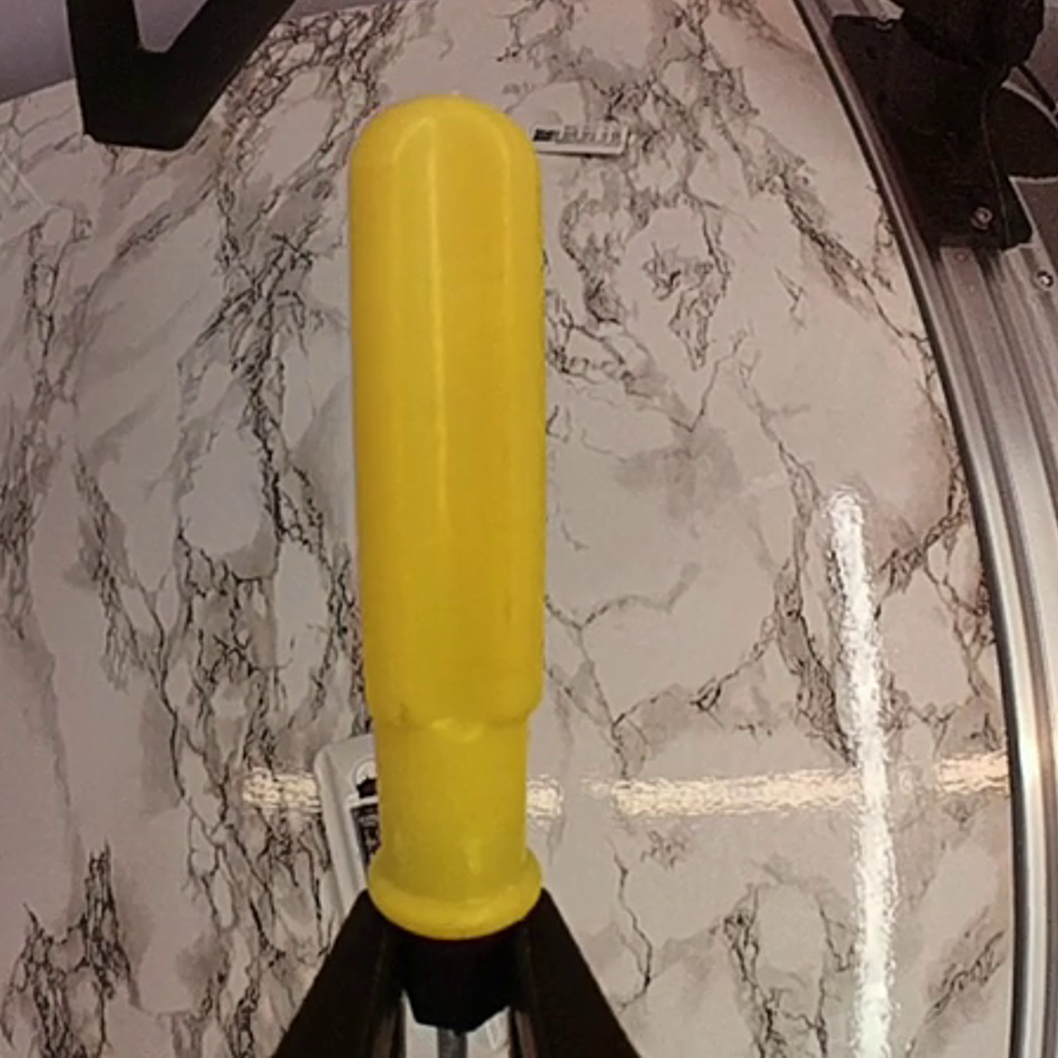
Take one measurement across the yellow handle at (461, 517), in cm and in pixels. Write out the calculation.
Physical span ≈ 1.6 cm
Edge pixels: (359, 520), (543, 516)
Span in the image = sqrt((543 - 359)^2 + (520 - 516)^2) = 184 px
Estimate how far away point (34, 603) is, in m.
0.362
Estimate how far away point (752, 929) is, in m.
0.255
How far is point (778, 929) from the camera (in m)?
0.253
